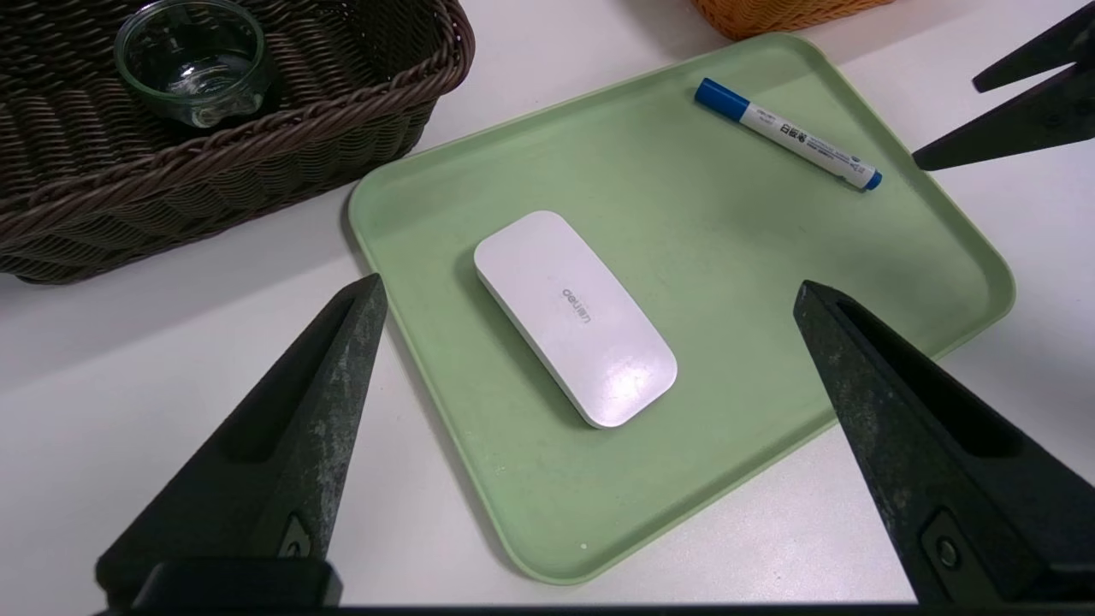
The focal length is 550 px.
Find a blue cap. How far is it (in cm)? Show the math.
Location: (716, 97)
Endpoints: (698, 87), (744, 112)
Span in the image = √((744 − 698)² + (112 − 87)²) = 52 px
Physical span ≈ 3.8 cm
Depth = focal length × physical span / span in the image = 550 × 3.8 / 52 = 40.2 cm
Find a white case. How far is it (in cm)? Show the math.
Location: (591, 334)
Endpoints: (509, 226), (644, 406)
Span in the image = √((644 − 509)² + (406 − 226)²) = 225 px
Physical span ≈ 12.8 cm
Depth = focal length × physical span / span in the image = 550 × 12.8 / 225 = 31.3 cm
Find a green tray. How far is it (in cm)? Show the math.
Location: (716, 221)
Endpoints: (563, 103), (785, 453)
Span in the image = √((785 − 563)² + (453 − 103)²) = 414 px
Physical span ≈ 26.9 cm
Depth = focal length × physical span / span in the image = 550 × 26.9 / 414 = 35.7 cm
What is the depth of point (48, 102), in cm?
33.9
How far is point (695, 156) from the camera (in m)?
0.389
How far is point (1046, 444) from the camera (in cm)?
33.4
